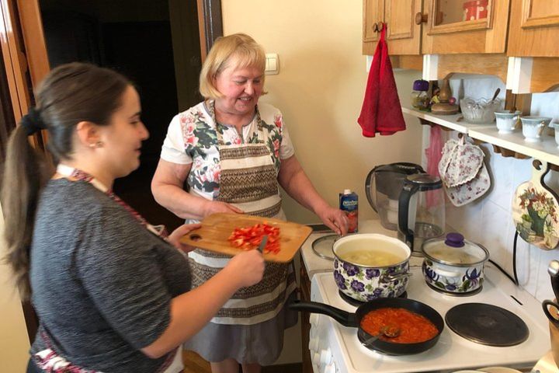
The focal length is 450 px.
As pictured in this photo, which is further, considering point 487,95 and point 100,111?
point 487,95

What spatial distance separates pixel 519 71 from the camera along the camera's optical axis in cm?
80

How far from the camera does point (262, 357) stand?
1.58 m

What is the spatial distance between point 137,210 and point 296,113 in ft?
9.03

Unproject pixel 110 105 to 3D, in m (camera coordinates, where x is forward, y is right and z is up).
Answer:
(0.87, -0.33, 0.16)

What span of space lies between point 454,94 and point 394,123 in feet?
1.02

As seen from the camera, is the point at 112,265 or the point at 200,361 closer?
the point at 112,265

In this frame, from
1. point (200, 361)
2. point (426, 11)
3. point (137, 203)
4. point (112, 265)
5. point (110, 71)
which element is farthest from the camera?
point (137, 203)

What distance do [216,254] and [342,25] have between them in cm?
98

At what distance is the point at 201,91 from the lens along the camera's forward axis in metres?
1.50

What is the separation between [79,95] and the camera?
847 millimetres

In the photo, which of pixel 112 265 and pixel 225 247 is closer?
pixel 112 265

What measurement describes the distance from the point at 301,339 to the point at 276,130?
0.95 metres

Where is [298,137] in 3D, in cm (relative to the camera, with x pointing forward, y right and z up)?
(182, 8, 20)

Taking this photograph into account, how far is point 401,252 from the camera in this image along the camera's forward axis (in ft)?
4.09

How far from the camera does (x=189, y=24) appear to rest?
147 inches

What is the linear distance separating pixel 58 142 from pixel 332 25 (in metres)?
1.18

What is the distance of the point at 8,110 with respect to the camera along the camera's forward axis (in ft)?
5.56

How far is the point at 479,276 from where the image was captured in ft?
3.96

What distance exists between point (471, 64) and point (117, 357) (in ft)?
3.16

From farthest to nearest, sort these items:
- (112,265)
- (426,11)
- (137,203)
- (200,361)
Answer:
(137,203), (200,361), (426,11), (112,265)

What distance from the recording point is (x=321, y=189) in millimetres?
1886

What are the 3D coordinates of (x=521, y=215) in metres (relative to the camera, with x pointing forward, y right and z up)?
(1.16, 0.62, -0.07)
